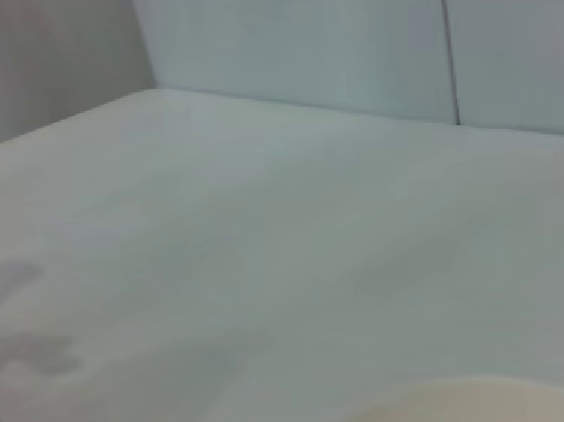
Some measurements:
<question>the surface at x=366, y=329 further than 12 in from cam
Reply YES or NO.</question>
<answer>YES</answer>
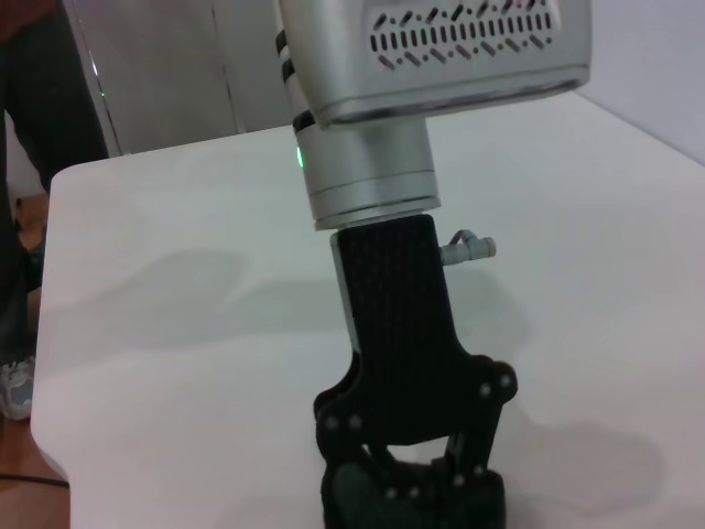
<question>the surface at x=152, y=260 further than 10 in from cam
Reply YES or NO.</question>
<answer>YES</answer>
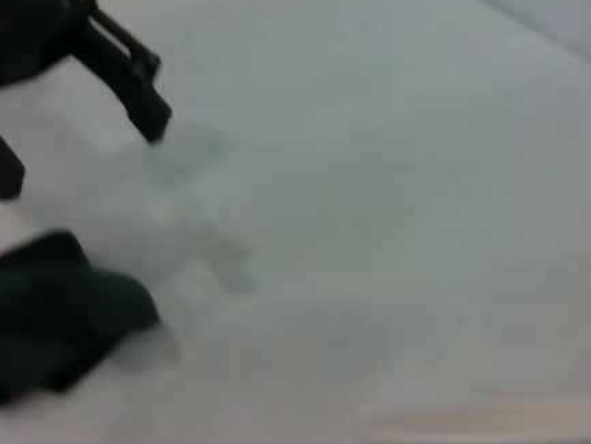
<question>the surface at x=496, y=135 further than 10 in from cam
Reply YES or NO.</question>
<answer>YES</answer>
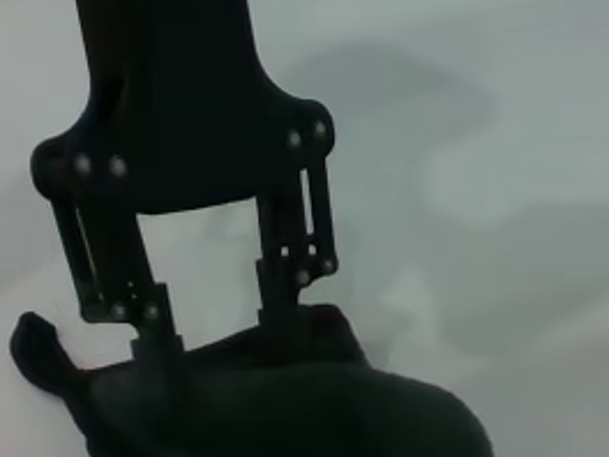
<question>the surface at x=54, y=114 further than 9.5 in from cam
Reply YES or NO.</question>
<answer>YES</answer>
